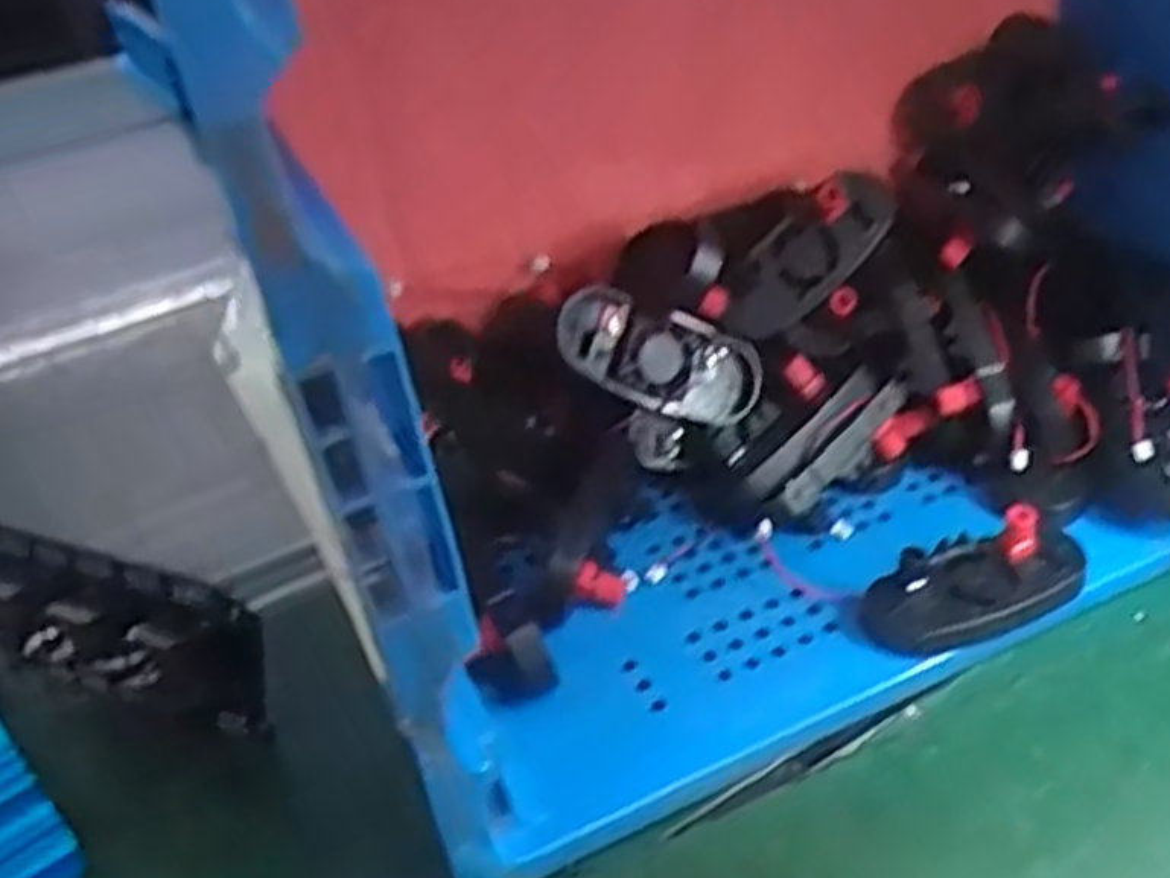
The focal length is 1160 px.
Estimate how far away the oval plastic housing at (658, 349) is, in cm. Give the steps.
Edges: (557, 323), (760, 395)
Real size ≈ 11.9 cm
Size in the image = √((760 - 557)² + (395 - 323)²) = 215 px
Depth = focal length · real size / size in the image = 1160 · 11.9 / 215 = 64.2 cm
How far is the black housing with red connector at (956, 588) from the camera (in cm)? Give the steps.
Edges: (862, 632), (1075, 542)
Real size ≈ 11.1 cm
Size in the image = √((1075 - 862)² + (632 - 542)²) = 231 px
Depth = focal length · real size / size in the image = 1160 · 11.1 / 231 = 55.7 cm
